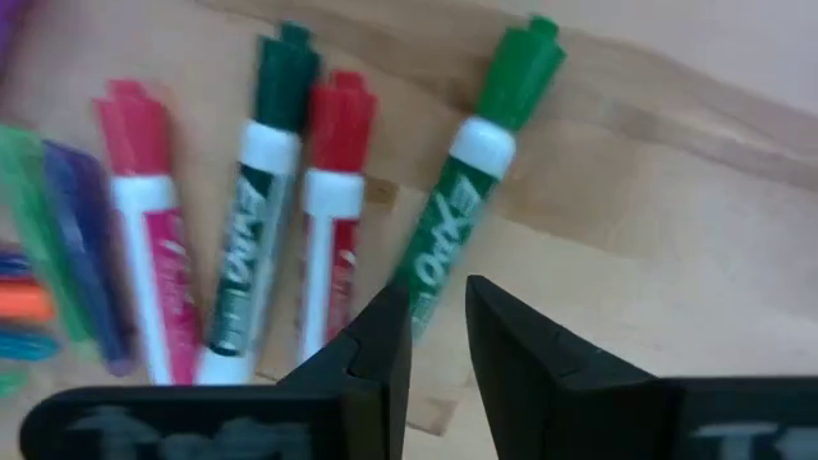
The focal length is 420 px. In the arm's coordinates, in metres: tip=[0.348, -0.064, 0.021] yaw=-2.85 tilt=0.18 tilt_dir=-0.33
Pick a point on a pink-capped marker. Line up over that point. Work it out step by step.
Pink-capped marker: at (136, 217)
Spot straight below the gripper: (450, 273)
Gap right in the image ≈ -0.101 m
Gap up in the image ≈ 0.015 m
Image right, in the arm's axes = (cos(yaw), sin(yaw)) = (cos(-2.85), sin(-2.85)) = (-0.958, -0.287)
Image up, in the arm's axes = (-sin(yaw), cos(yaw)) = (0.287, -0.958)
Move = gap right × image right + gap up × image up = -0.101 × (-0.958, -0.287) + 0.015 × (0.287, -0.958) = (0.101, 0.015) m
Target = tip + move = (0.348, -0.064) + (0.101, 0.015) = (0.449, -0.049) m
Length of the move = √(0.101² + 0.015²) = 0.102 m
Lined up already (within 0.02 m)? 0.102 ≥ 0.02, so no
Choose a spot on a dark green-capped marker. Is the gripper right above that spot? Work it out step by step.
Dark green-capped marker: at (261, 205)
Spot straight below the gripper: (450, 273)
Gap right in the image ≈ -0.059 m
Gap up in the image ≈ 0.020 m
Image right, in the arm's axes = (cos(yaw), sin(yaw)) = (cos(-2.85), sin(-2.85)) = (-0.958, -0.287)
Image up, in the arm's axes = (-sin(yaw), cos(yaw)) = (0.287, -0.958)
Move = gap right × image right + gap up × image up = -0.059 × (-0.958, -0.287) + 0.020 × (0.287, -0.958) = (0.062, -0.002) m
Target = tip + move = (0.348, -0.064) + (0.062, -0.002) = (0.410, -0.066) m
Length of the move = √(0.062² + (-0.002)²) = 0.062 m
Lined up (within 0.02 m)? 0.062 ≥ 0.02, so no
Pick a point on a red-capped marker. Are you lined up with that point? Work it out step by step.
Red-capped marker: at (330, 211)
Spot straight below the gripper: (450, 273)
Gap right in the image ≈ -0.037 m
Gap up in the image ≈ 0.018 m
Image right, in the arm's axes = (cos(yaw), sin(yaw)) = (cos(-2.85), sin(-2.85)) = (-0.958, -0.287)
Image up, in the arm's axes = (-sin(yaw), cos(yaw)) = (0.287, -0.958)
Move = gap right × image right + gap up × image up = -0.037 × (-0.958, -0.287) + 0.018 × (0.287, -0.958) = (0.041, -0.007) m
Target = tip + move = (0.348, -0.064) + (0.041, -0.007) = (0.389, -0.071) m
Length of the move = √(0.041² + (-0.007)²) = 0.042 m
Lined up (within 0.02 m)? 0.042 ≥ 0.02, so no
